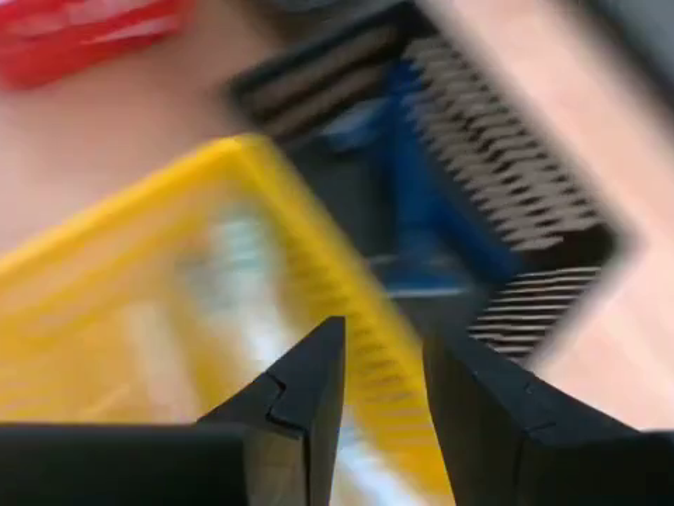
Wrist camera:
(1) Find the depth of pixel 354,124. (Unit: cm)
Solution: 22.4 cm
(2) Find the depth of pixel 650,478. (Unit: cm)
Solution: 3.7 cm
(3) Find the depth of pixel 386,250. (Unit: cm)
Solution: 22.7 cm
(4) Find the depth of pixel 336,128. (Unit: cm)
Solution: 22.4 cm
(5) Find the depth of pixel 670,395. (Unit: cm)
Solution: 24.9 cm
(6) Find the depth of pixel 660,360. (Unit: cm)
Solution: 25.4 cm
